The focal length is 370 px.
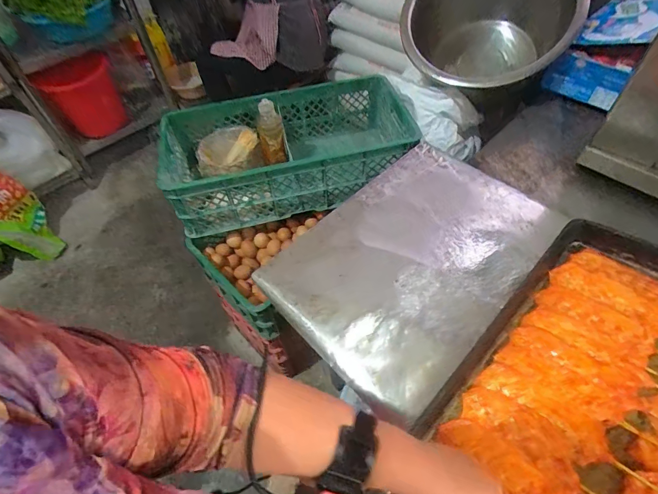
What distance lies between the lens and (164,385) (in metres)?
0.275

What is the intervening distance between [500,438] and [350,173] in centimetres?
67.0

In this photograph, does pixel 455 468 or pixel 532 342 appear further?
pixel 532 342

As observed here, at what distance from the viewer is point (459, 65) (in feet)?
4.005

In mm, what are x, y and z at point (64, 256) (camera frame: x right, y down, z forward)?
(-1135, 41, 1587)

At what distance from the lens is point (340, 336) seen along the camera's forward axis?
2.042 ft

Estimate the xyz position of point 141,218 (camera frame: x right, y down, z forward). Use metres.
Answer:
(-0.895, -0.135, 1.767)

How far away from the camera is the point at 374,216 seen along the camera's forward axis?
2.525 feet

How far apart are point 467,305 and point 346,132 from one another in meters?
0.772

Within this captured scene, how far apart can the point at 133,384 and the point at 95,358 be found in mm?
30

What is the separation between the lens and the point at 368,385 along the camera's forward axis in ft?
1.887

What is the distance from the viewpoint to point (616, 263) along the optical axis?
0.643 meters

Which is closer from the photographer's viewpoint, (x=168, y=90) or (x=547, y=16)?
(x=547, y=16)

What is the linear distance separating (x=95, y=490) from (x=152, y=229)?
1.685 metres

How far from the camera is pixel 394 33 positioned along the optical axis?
1800 millimetres

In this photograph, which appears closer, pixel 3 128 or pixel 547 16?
pixel 547 16

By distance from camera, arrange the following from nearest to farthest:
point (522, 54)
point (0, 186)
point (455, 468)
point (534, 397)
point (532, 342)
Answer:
point (455, 468)
point (534, 397)
point (532, 342)
point (522, 54)
point (0, 186)

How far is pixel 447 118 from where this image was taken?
105.6 centimetres

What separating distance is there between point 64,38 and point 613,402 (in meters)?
2.069

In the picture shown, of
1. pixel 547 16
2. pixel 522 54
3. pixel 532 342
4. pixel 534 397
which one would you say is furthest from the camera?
pixel 522 54

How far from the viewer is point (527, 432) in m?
0.498

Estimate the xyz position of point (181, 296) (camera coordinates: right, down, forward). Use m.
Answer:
(-0.597, 0.200, 1.498)

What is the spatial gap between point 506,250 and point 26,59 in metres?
1.840
